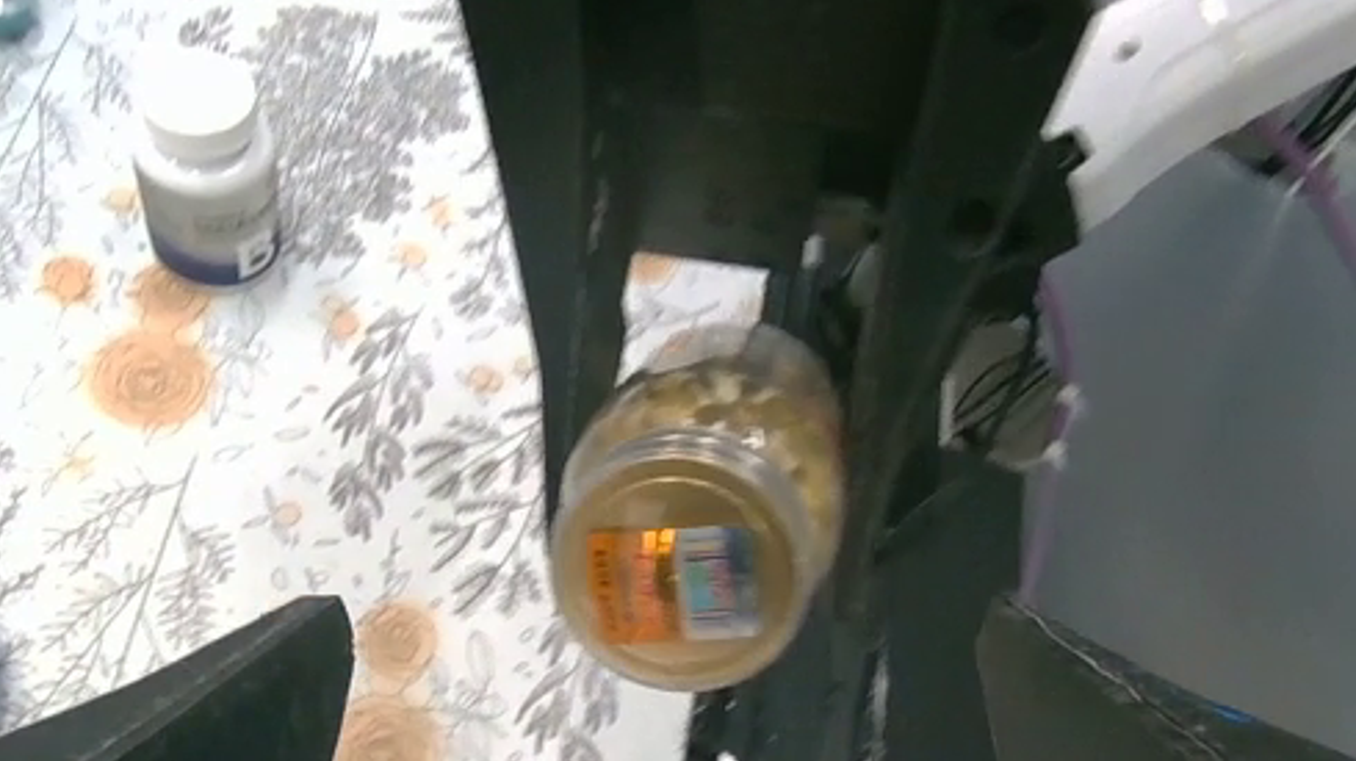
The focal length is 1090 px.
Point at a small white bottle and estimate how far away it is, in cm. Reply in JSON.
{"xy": [208, 159], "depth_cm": 37.9}
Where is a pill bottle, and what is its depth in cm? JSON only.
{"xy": [693, 538], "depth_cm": 16.1}
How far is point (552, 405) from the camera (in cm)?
20.3
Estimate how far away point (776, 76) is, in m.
0.190
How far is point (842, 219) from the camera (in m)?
0.230
